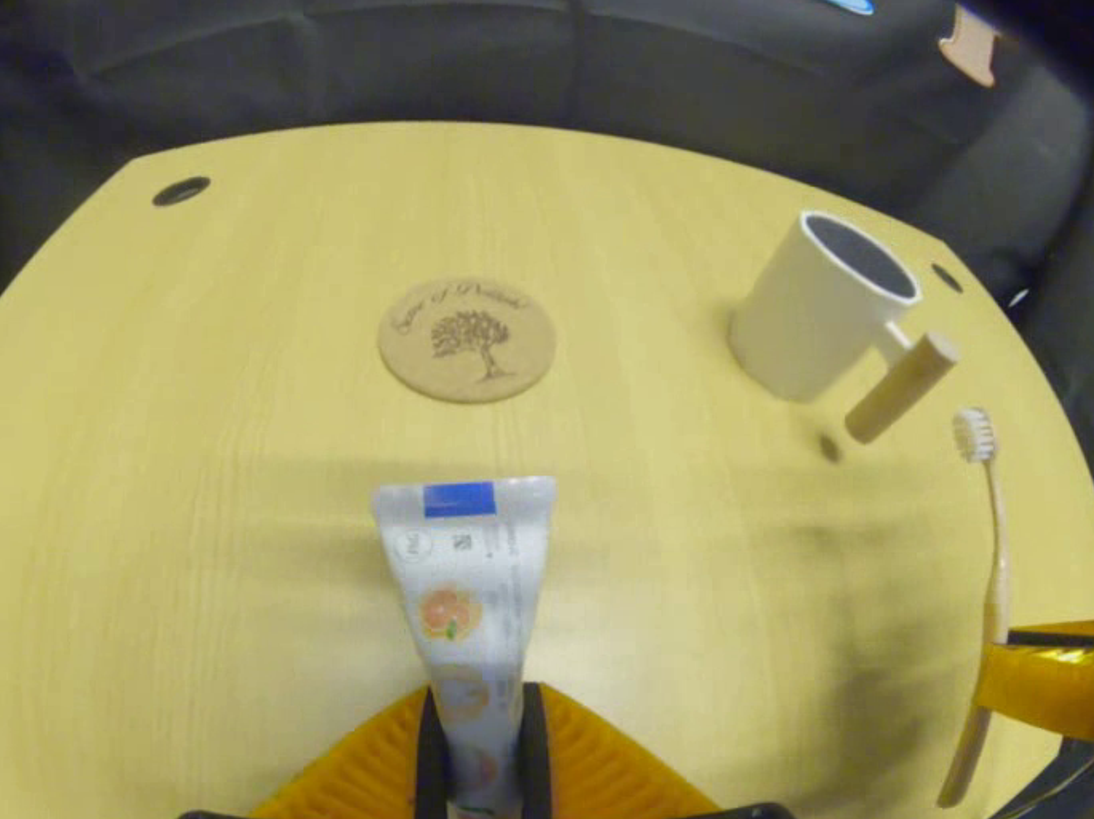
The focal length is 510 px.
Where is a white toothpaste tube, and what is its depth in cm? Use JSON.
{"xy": [463, 529], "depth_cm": 10.9}
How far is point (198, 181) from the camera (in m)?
0.367
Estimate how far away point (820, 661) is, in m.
0.190
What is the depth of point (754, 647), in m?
0.193
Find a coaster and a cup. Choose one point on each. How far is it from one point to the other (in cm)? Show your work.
Coaster: at (463, 337), depth ≈ 26.5 cm
Cup: at (834, 292), depth ≈ 19.3 cm
Offset across the image ≈ 18.4 cm
Depth offset = 26.5 - 19.3 = 7.2 cm
Distance = √(offset across the image² + depth offset²) = √(18.4² + 7.2²) = 19.8 cm
